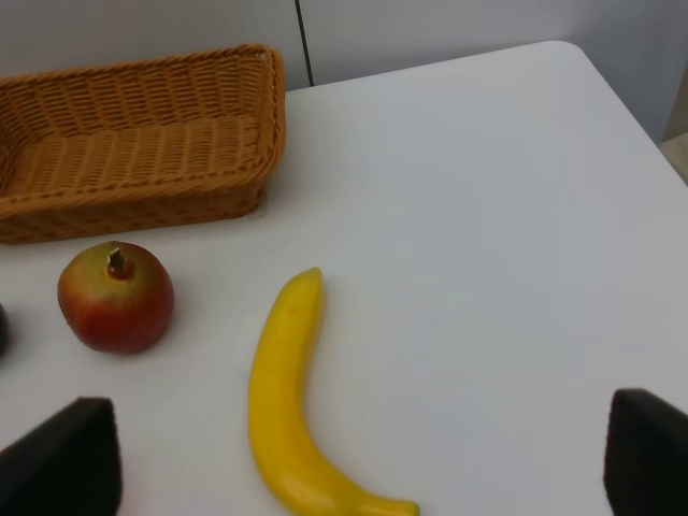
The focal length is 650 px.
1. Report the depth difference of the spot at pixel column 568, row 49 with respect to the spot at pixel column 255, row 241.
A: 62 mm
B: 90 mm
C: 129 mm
C
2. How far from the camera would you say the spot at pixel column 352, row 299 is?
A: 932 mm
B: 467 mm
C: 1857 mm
B
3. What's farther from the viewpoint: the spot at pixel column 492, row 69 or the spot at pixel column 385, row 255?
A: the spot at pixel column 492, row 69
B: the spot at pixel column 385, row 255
A
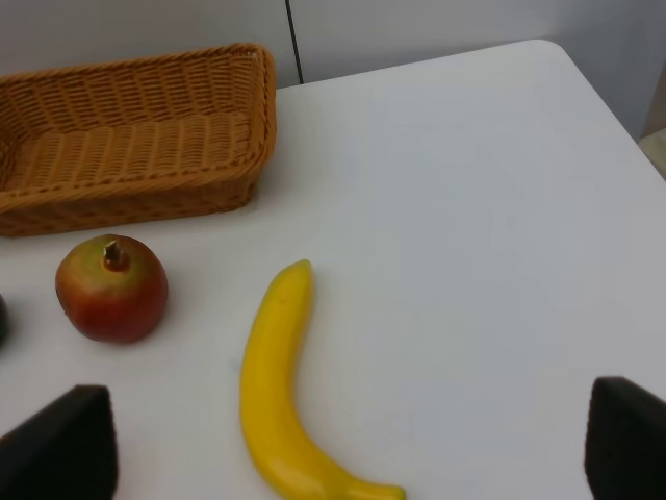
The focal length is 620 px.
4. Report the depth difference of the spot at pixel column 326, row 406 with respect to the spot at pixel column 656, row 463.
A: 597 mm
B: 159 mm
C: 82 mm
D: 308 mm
D
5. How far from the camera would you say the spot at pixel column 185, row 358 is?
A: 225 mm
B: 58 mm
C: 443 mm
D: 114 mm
C
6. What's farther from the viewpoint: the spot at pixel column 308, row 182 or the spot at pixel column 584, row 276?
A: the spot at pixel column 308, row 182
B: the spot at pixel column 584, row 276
A
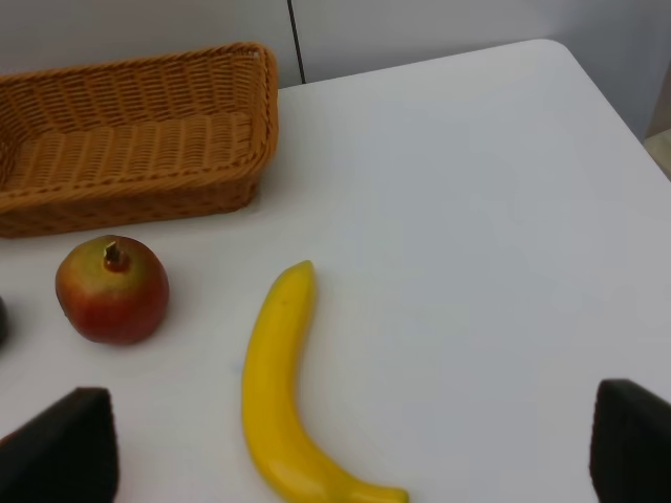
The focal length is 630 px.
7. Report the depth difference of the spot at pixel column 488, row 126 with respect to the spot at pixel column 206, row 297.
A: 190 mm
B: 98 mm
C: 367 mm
B
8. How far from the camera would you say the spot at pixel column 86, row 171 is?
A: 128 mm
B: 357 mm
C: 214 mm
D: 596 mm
D
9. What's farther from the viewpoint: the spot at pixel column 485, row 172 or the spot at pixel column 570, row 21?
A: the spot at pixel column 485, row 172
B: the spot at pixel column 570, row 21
B
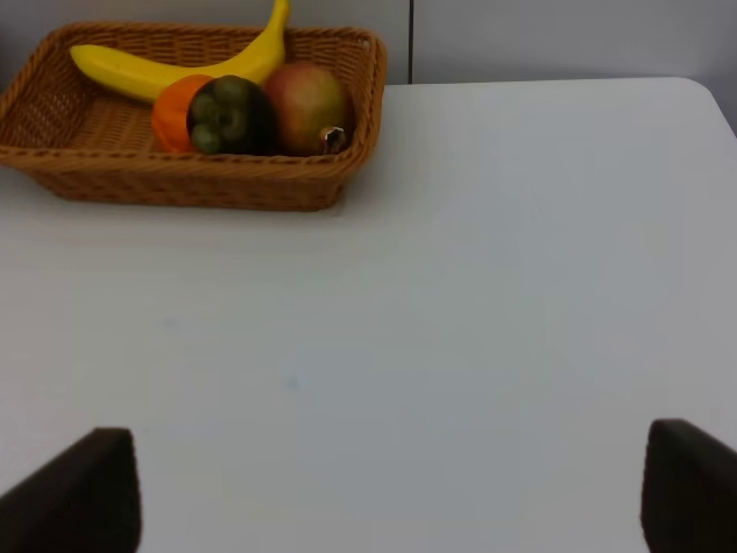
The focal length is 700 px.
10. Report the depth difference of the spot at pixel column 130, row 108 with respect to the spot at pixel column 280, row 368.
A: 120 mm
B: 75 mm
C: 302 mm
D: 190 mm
D
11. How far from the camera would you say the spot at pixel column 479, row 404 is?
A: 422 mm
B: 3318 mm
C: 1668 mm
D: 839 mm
A
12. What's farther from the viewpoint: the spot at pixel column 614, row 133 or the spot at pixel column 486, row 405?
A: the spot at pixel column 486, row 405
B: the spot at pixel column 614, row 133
B
